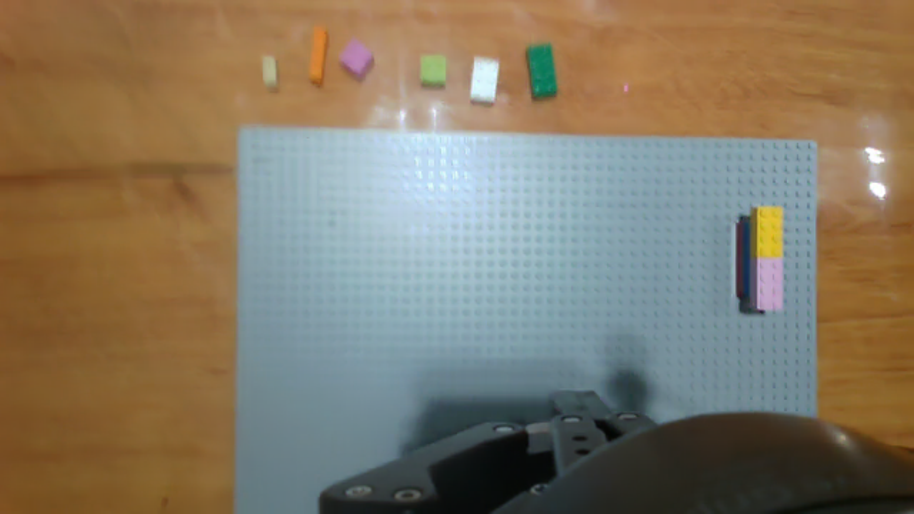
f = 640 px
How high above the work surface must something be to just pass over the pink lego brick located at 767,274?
about 3.0 cm
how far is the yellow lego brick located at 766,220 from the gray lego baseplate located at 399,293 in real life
about 23.6 cm
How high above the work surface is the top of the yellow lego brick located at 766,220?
about 3.1 cm
